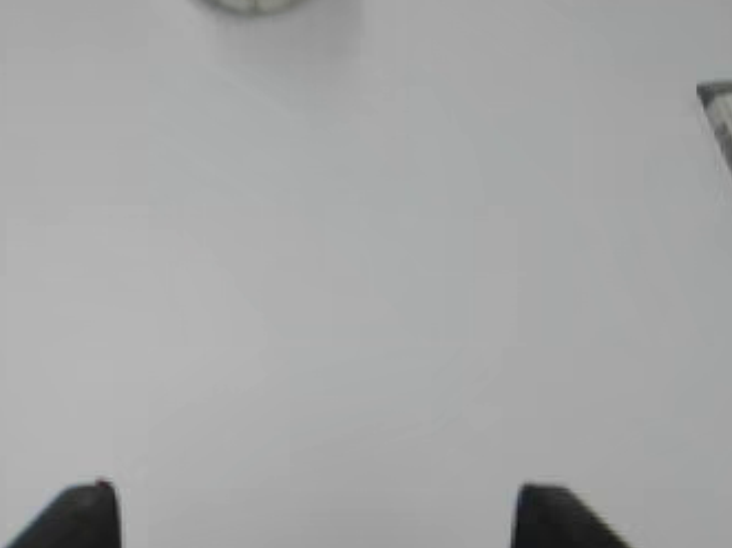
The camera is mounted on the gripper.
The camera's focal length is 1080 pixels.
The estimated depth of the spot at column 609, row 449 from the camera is 360mm.
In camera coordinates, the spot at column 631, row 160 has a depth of 409mm.
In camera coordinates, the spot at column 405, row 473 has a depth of 345mm.
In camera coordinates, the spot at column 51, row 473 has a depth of 327mm.
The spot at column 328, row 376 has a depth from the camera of 355mm.
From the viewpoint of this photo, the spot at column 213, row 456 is 337mm away.
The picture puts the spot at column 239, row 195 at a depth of 377mm.
